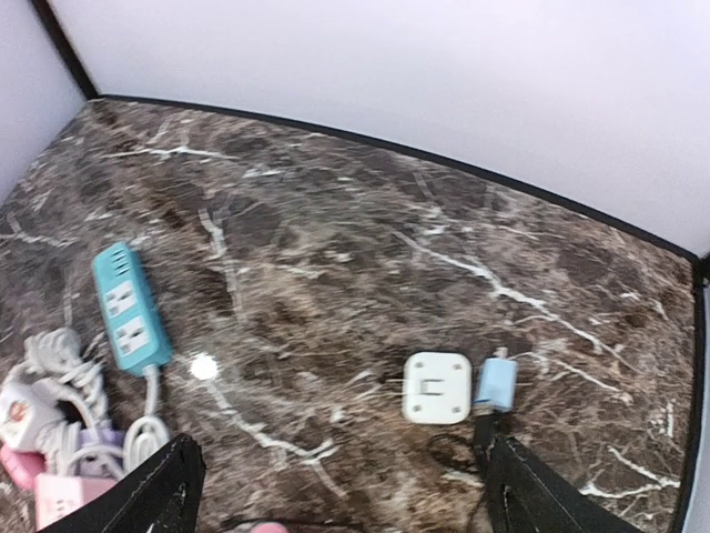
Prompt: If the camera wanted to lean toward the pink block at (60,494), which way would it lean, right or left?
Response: left

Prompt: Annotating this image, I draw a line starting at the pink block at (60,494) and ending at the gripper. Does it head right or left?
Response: right

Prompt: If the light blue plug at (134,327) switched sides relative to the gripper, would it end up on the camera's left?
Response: no

